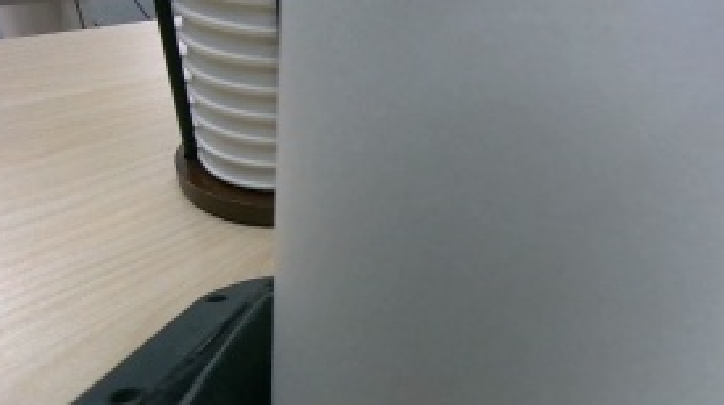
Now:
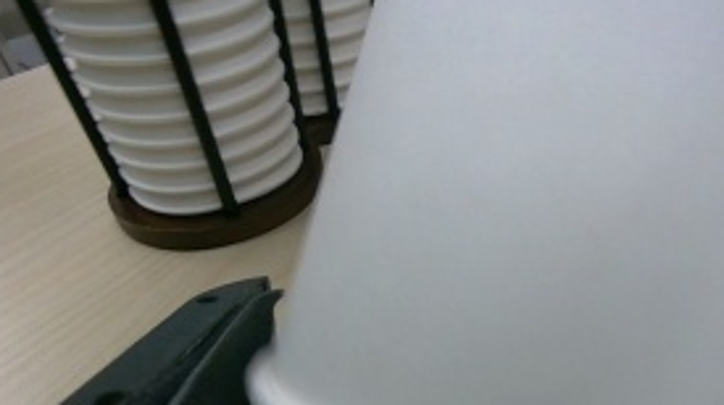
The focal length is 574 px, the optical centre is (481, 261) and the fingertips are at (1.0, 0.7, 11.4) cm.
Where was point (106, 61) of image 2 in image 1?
[215, 24]
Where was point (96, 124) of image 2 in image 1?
[185, 84]
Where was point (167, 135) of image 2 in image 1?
[255, 107]
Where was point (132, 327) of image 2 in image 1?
[177, 287]
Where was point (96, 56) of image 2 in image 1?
[206, 17]
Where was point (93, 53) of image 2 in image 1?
[204, 14]
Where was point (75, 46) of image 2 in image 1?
[188, 4]
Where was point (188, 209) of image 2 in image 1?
[255, 183]
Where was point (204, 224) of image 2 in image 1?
[266, 201]
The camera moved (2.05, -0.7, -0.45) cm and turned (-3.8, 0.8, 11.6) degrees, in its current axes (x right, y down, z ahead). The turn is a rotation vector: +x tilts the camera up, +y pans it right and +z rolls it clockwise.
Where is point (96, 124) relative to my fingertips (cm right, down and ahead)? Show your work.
Match in image 1: (185, 84)
Lens distortion: small
Without the rotation = (185, 84) rotated by (3.8, -0.8, -11.6) degrees = (135, 107)
Disparity in x = 135 - 96 = 39 px
Pixels from centre = 135 - 481 = -346 px
Depth = (focal length × move right - pixels from centre × move ahead) / disparity = (574 × 2.05 - (-346) × (-0.45)) / 39 = (1176.7 - 155.7) / 39 = 1021 / 39 = 26.2 cm
Right of the camera ≈ -17.8 cm
Down from the camera ≈ -6.3 cm
From the fingertips = (right, down, depth) - fingertips = (-17.8, -6.3, 26.2) - (1.0, 0.7, 11.4) = (-18.8, -7.0, 14.8) cm
Between the fingers? no
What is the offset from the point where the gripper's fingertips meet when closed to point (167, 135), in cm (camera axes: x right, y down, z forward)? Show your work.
Match in image 1: (255, 107)
Lens distortion: small
Without the rotation = (255, 107) rotated by (3.8, -0.8, -11.6) degrees = (211, 116)
Disparity in x = 211 - 167 = 44 px
Pixels from centre = 211 - 481 = -270 px
Depth = (focal length × move right - pixels from centre × move ahead) / disparity = (574 × 2.05 - (-270) × (-0.45)) / 44 = (1176.7 - 121.5) / 44 = 1055.2 / 44 = 24.0 cm
Right of the camera = (x - centre x) × depth / focal length = (167 - 481) × 24.0 / 574 = -13.1 cm
Down from the camera = (y - centre y) × depth / focal length = (135 - 261) × 24.0 / 574 = -5.3 cm
From the fingertips = (right, down, depth) - fingertips = (-13.1, -5.3, 24.0) - (1.0, 0.7, 11.4) = (-14.1, -6.0, 12.6) cm
Between the fingers? no
